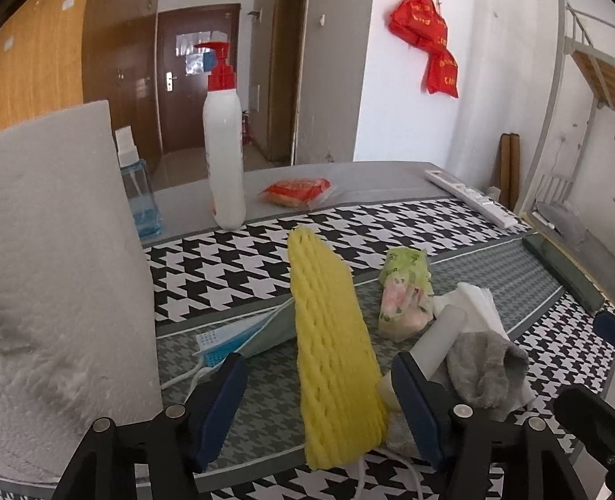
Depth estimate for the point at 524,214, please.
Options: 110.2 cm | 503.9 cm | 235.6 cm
110.2 cm

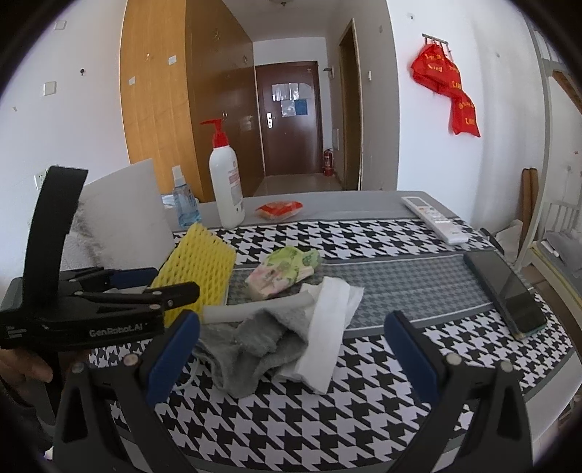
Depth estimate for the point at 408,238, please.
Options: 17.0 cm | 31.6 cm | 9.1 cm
31.6 cm

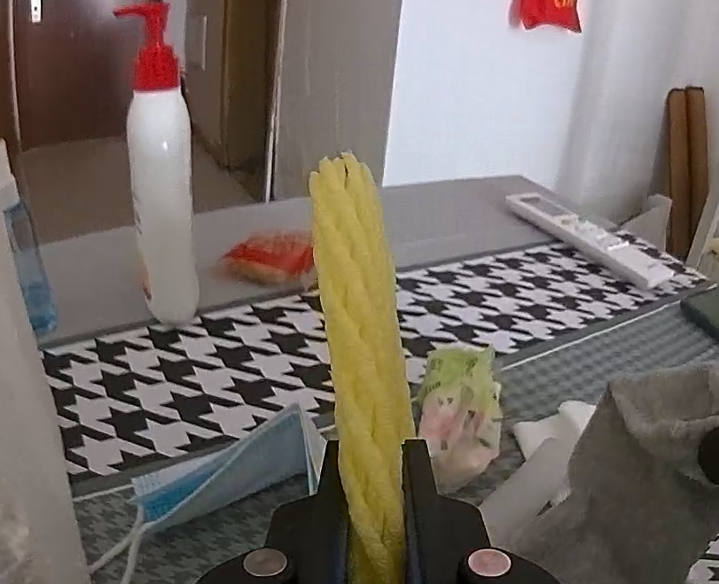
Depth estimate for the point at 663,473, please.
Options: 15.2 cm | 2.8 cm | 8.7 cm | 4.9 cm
15.2 cm

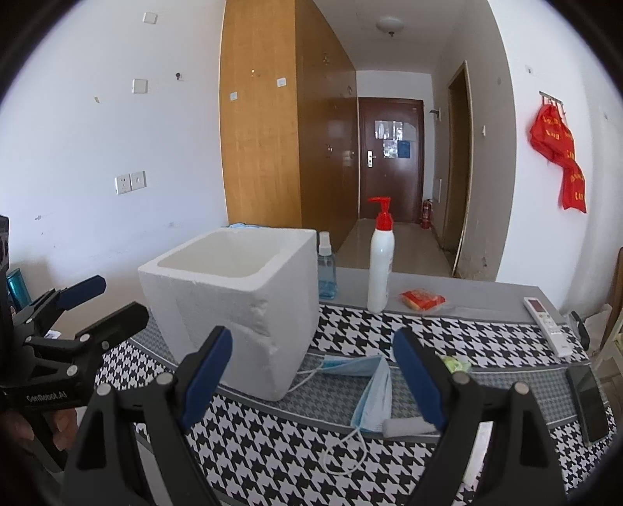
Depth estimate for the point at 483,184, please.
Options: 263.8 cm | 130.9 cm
130.9 cm

